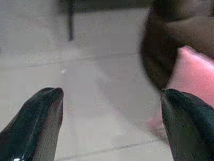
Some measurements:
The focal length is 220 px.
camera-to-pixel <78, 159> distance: 829 mm
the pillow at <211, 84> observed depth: 728 mm
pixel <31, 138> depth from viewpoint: 62 mm
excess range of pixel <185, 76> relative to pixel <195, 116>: 705 mm
